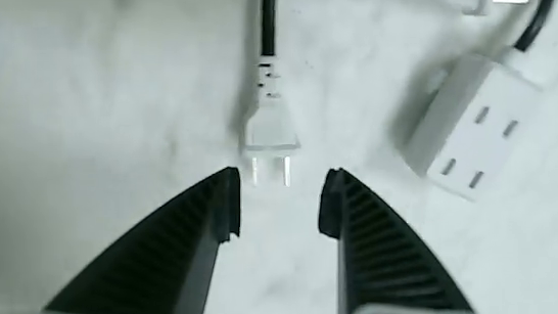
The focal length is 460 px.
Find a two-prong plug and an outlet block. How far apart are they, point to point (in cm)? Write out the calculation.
Two-prong plug: at (270, 128), depth: about 17.7 cm
Outlet block: at (469, 136), depth: about 16.3 cm
Gap in the image plane: about 7.0 cm
Depth gap = 17.7 - 16.3 = 1.4 cm
Straight-line distance = sqrt(gap in the image plane^2 + depth gap^2) = sqrt(7.0^2 + 1.4^2) = 7.1 cm
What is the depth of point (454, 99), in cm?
16.5
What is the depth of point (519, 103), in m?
0.161
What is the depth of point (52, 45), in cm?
17.1
